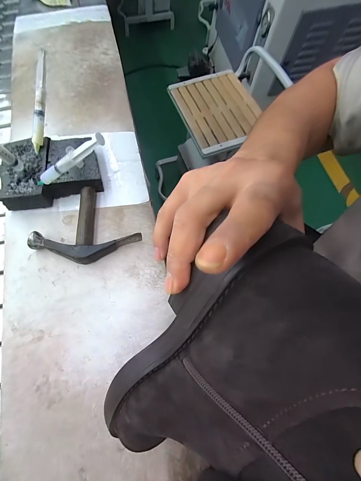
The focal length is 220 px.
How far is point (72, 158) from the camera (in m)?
0.31
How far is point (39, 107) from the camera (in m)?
0.35
